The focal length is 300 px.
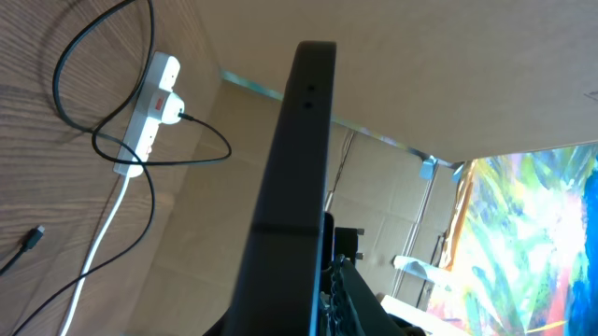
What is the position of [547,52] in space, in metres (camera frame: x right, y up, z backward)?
(0.305, 0.143, -0.371)

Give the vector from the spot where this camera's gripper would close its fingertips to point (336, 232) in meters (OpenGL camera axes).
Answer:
(0.028, -0.014, -0.132)

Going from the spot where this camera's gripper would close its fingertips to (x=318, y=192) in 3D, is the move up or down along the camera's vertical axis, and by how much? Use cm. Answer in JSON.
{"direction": "up", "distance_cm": 2.9}

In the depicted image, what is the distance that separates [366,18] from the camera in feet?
1.41

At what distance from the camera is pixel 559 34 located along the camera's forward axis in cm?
33.9

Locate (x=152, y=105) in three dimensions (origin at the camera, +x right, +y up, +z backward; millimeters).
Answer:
(-224, 97, -460)

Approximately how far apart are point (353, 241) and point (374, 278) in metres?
0.82

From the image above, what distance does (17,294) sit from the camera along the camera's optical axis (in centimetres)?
36.0

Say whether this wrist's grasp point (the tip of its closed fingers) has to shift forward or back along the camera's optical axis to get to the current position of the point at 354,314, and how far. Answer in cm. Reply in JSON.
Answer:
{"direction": "back", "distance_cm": 3.2}

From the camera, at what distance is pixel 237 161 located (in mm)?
936

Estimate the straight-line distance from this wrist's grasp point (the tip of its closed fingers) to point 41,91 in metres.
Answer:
0.33

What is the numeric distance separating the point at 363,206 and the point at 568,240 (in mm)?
773

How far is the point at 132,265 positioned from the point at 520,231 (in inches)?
47.67

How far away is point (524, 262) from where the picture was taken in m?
1.04

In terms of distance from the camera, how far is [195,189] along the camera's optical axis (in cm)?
91.7

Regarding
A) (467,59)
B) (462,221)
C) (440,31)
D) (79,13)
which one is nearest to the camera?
(79,13)

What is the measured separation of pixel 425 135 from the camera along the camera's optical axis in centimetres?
80.7

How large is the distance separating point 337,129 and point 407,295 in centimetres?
58.4

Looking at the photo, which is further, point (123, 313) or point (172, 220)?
point (172, 220)

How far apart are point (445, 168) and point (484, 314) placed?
1.657 feet

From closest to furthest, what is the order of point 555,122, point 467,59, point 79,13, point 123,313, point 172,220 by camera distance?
point 79,13, point 467,59, point 555,122, point 123,313, point 172,220

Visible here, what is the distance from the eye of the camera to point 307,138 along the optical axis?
0.08m

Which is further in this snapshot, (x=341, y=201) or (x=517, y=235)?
(x=517, y=235)

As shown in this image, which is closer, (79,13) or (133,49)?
(79,13)

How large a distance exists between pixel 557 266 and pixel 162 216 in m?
1.31

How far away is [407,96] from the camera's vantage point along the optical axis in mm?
623

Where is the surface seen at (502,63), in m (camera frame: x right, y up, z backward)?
(0.282, 0.147, -0.419)
